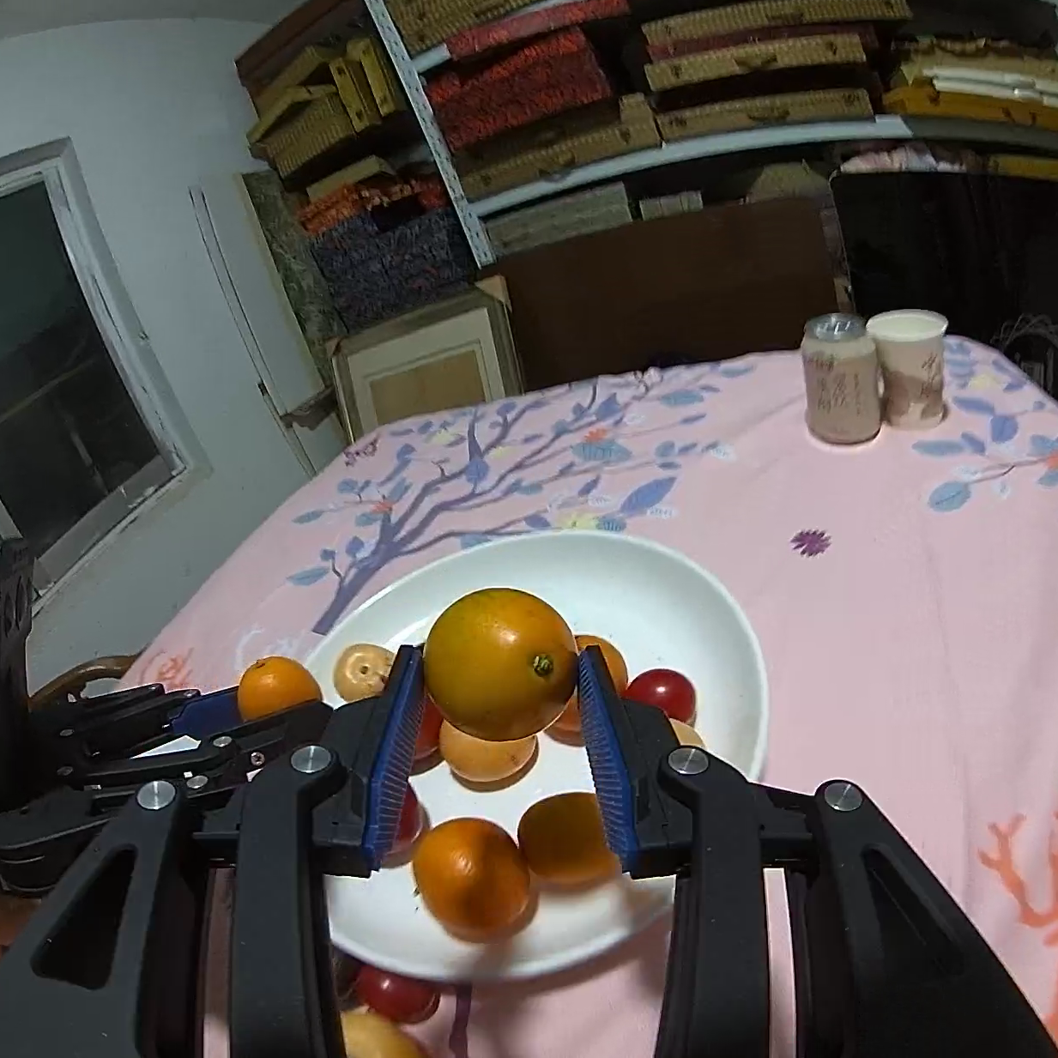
Q1. Sliding the yellow-orange fruit at <500, 663> straight sideways in the image until it meets the paper cup, which direction would it travel: left or right?
1) left
2) right
A1. 2)

Q2. If a cloth is pulled across the picture starting from the right edge, which gets covered first: the paper cup or the yellow-orange fruit at <500, 663>?
1) the paper cup
2) the yellow-orange fruit
A2. 1)

Q3. In a top-to-bottom list of what's in the photo, would the yellow-orange fruit at <500, 663> be placed ahead of the paper cup?
1) yes
2) no
A3. 2)

